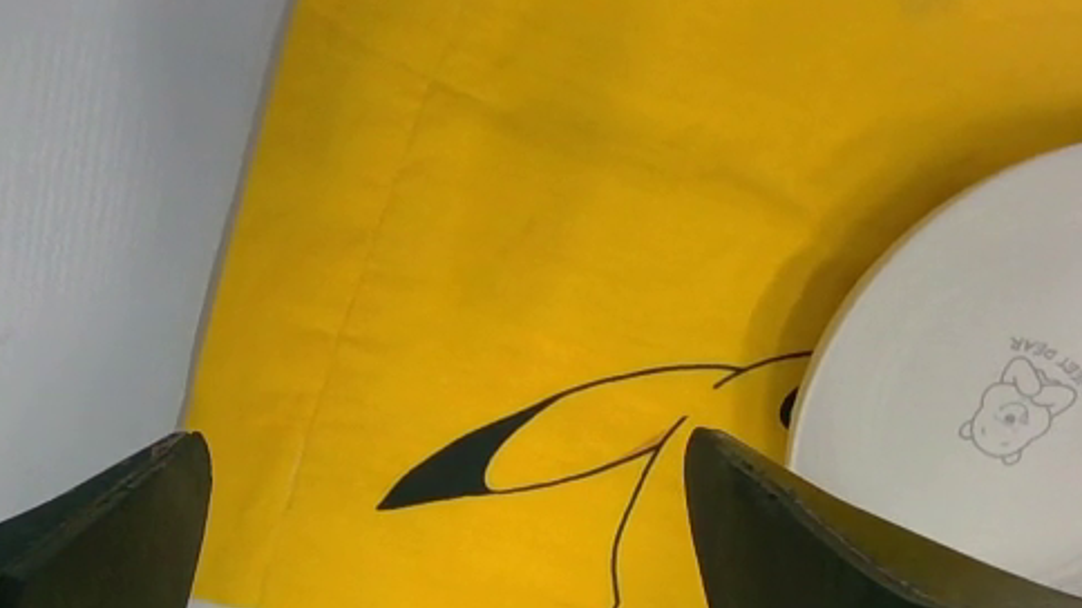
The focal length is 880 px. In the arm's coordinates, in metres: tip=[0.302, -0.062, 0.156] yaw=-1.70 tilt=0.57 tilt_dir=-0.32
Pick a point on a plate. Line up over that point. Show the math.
Plate: pixel (971, 412)
Spot straight below the gripper: (399, 268)
Offset right in the image ≈ 0.204 m
Offset up in the image ≈ -0.060 m
Image right, in the arm's axes = (cos(yaw), sin(yaw)) = (cos(-1.70), sin(-1.70)) = (-0.129, -0.992)
Image up, in the arm's axes = (-sin(yaw), cos(yaw)) = (0.992, -0.129)
Move = offset right × image right + offset up × image up = 0.204 × (-0.129, -0.992) + (-0.060) × (0.992, -0.129) = (-0.086, -0.195) m
New position = tip + move = (0.302, -0.062) + (-0.086, -0.195) = (0.216, -0.257) m
Length of the move = √((-0.086)² + (-0.195)²) = 0.213 m
Lined up to begin with (within 0.02 m)? 0.213 ≥ 0.02, so no
